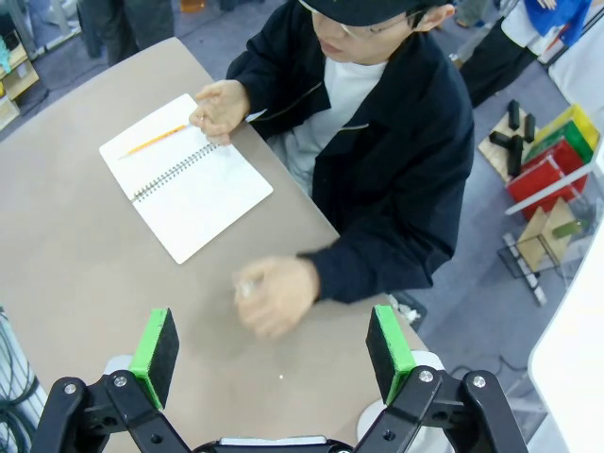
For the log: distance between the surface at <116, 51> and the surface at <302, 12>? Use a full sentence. The surface at <302, 12> lies at a distance from the surface at <116, 51> of about 1297 mm.
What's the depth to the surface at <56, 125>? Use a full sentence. From the lens, the surface at <56, 125> is about 559 mm away.
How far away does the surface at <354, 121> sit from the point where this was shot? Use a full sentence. The distance between the lens and the surface at <354, 121> is 560 mm.
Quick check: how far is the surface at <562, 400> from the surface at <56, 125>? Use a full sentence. Measured in 3D, the distance from the surface at <562, 400> to the surface at <56, 125> is 1334 mm.
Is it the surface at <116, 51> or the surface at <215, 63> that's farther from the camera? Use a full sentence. Measured from the camera, the farther of the surface at <116, 51> and the surface at <215, 63> is the surface at <215, 63>.
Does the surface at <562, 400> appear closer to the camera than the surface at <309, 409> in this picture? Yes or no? no
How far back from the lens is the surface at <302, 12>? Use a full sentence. The camera is separated from the surface at <302, 12> by 534 mm.
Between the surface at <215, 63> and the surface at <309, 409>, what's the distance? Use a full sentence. The estimated distance from the surface at <309, 409> to the surface at <215, 63> is 1776 mm.
